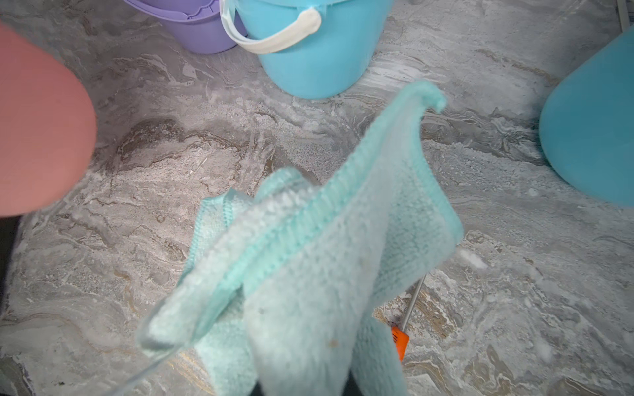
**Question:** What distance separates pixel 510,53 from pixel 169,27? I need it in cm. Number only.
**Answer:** 50.8

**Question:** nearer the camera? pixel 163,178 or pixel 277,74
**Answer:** pixel 277,74

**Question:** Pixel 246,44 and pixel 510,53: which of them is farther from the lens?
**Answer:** pixel 510,53

